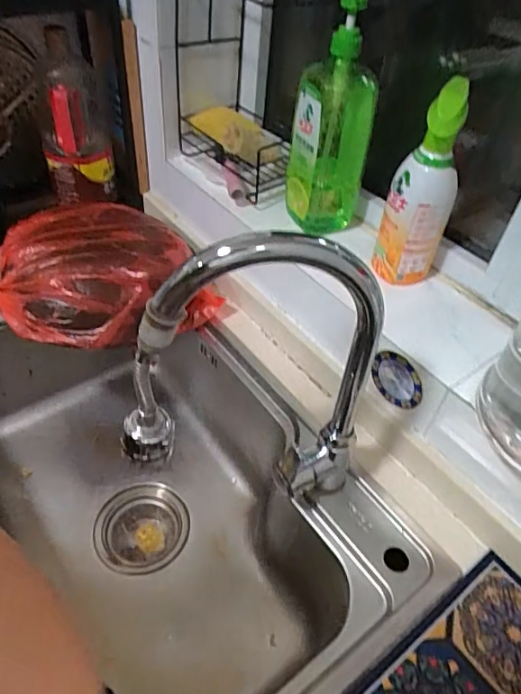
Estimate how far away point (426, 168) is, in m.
0.573
